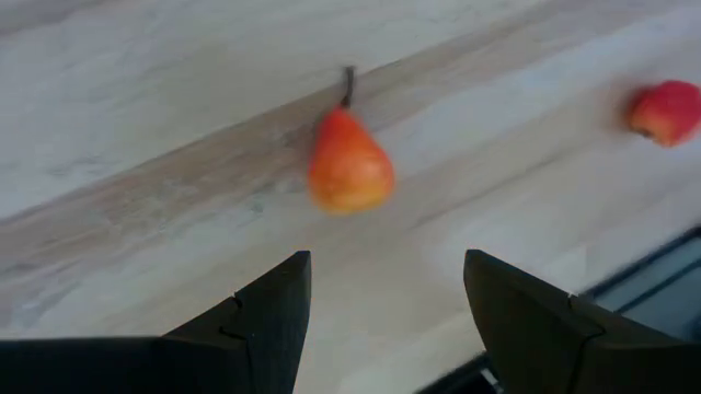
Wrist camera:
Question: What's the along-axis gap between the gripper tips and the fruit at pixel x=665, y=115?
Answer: Approx. 74 mm.

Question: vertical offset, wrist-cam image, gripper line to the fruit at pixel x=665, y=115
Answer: Roughly 37 mm up.

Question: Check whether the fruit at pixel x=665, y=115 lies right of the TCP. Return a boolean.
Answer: true

